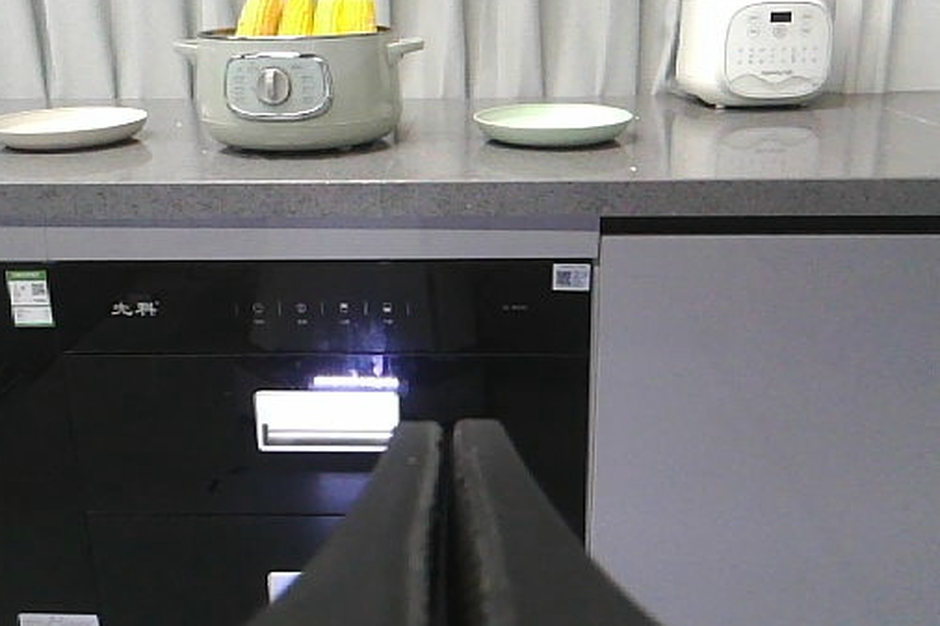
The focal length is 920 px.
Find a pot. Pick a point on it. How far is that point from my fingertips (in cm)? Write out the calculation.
Where the fingertips would meet: pixel (451, 492), depth: about 12.0 cm
Pot: pixel (277, 93), depth: about 102.0 cm
Ahead = object depth - fingertip depth = 102.0 - 12.0 = 90.0 cm
Right of the fingertips: about -19.1 cm
Down from the fingertips: about -21.6 cm
Total distance = sqrt(ahead^2 + right^2 + down^2) = sqrt(90.0^2 + (-19.1)^2 + (-21.6)^2) = 94.5 cm
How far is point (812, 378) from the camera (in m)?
1.003
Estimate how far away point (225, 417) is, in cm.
105.9
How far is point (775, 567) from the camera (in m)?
1.084
